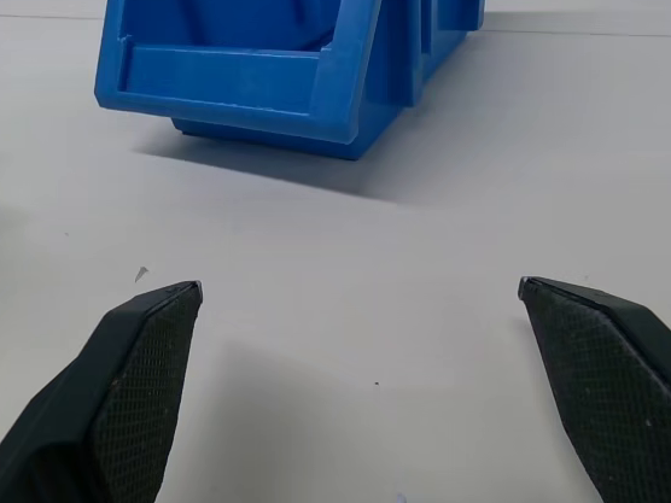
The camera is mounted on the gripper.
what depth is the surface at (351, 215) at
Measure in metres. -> I'd say 0.166 m.
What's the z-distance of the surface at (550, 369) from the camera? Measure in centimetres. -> 9.1 cm or so.
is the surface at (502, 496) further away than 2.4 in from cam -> Yes
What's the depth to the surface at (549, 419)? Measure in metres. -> Depth: 0.097 m.
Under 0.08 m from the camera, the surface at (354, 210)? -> No
